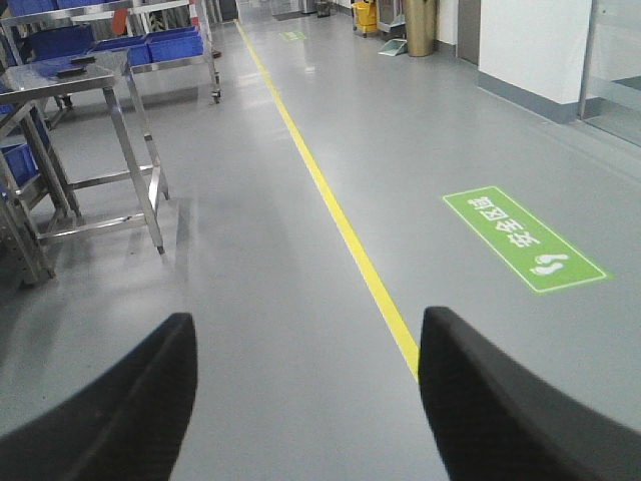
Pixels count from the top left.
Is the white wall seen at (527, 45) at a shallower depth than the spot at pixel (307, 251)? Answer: nope
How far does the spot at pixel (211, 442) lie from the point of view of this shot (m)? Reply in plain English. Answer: In camera coordinates, the spot at pixel (211, 442) has a depth of 1.297 metres.
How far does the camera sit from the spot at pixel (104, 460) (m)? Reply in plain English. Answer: The spot at pixel (104, 460) has a depth from the camera of 0.068 metres.
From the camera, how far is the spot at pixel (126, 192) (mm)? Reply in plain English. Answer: The camera sees the spot at pixel (126, 192) at a depth of 2779 millimetres.
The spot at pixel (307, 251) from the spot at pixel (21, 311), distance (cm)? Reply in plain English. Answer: distance from the spot at pixel (307, 251) to the spot at pixel (21, 311) is roughly 113.8 centimetres
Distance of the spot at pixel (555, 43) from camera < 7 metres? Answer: yep
